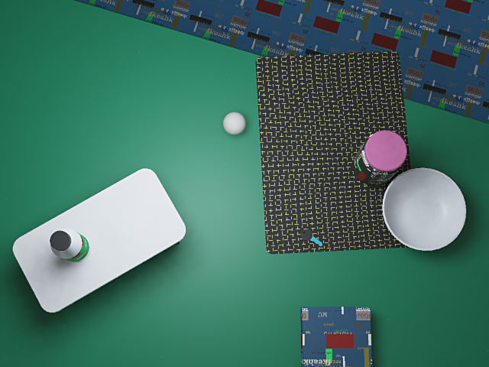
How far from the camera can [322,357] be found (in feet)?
4.009

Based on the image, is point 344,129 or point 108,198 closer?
point 108,198

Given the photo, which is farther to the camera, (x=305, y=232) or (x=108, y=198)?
(x=305, y=232)

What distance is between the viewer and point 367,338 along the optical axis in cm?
122.9

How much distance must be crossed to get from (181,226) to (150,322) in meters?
0.195

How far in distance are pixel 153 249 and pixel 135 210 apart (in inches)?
2.93

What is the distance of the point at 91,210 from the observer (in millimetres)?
1204

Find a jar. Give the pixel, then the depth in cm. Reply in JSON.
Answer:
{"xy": [380, 158], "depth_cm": 119.1}

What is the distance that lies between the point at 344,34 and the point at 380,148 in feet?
3.299

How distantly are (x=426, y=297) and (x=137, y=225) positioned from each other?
1.749ft

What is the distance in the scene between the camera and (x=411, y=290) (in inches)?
50.28

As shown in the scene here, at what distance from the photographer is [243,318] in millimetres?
1265

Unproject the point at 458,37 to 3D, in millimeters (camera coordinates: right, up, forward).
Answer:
(641, 437, 2119)

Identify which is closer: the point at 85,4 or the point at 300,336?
the point at 300,336

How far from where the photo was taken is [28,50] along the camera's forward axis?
1363 millimetres

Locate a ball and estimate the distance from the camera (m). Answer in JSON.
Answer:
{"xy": [234, 123], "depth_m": 1.293}

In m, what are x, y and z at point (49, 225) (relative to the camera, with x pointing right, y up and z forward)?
(-0.332, -0.072, 1.199)

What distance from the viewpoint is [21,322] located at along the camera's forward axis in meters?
1.260

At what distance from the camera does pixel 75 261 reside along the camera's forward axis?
1171mm
